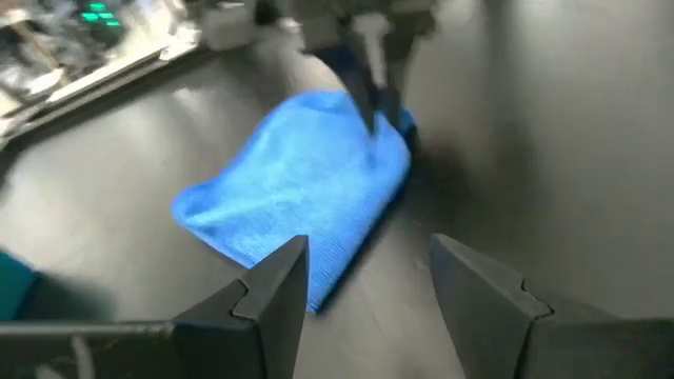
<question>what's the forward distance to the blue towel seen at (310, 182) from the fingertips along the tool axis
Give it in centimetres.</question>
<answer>11.9 centimetres</answer>
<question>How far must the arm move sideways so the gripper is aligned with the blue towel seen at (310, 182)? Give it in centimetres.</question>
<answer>3.0 centimetres left</answer>
